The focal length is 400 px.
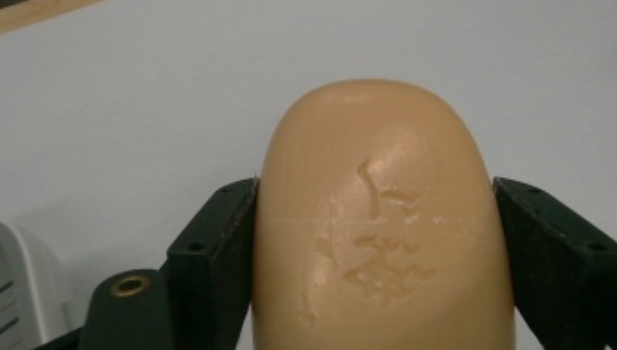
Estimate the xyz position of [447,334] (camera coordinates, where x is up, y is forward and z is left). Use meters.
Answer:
(-0.027, 0.065, -0.024)

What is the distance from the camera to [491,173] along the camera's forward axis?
220mm

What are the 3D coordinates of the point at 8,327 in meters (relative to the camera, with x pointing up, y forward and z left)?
(-0.057, 0.153, 0.112)

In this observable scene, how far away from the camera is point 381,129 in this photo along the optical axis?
0.08m

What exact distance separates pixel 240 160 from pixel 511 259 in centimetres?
17.7

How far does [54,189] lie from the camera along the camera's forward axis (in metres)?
0.23

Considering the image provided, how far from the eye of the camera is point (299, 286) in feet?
0.23

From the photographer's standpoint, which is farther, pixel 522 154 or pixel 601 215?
pixel 522 154

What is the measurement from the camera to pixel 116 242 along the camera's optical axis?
0.21m

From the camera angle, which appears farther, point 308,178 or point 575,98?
point 575,98

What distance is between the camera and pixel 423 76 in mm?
267

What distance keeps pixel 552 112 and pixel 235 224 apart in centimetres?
24.0

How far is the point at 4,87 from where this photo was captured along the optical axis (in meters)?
0.28

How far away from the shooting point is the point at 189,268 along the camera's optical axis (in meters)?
0.07

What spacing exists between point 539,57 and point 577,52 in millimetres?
30

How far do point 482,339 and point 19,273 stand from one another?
15.9 cm

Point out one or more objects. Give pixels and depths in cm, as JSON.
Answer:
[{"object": "soap", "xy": [383, 246], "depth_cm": 7.0}]

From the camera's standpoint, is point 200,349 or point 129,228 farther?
point 129,228
